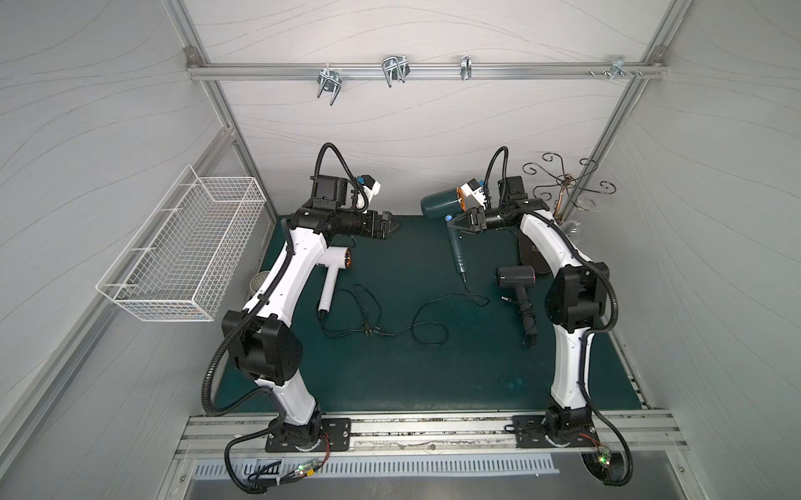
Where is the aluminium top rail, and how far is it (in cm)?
(196, 71), 79.1 cm
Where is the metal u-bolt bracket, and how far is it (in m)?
(396, 68), 0.789 m
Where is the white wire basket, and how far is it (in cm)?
(185, 262), 70.1 cm
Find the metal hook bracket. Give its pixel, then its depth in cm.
(332, 79), 81.0 cm
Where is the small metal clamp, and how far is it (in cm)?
(465, 69), 80.3 cm
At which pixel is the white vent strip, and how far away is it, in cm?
(247, 468), 71.2 cm
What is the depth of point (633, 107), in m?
0.91
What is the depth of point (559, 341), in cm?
63.5
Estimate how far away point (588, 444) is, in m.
0.73
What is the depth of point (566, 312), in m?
0.59
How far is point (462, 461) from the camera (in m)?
0.72
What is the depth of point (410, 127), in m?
0.98
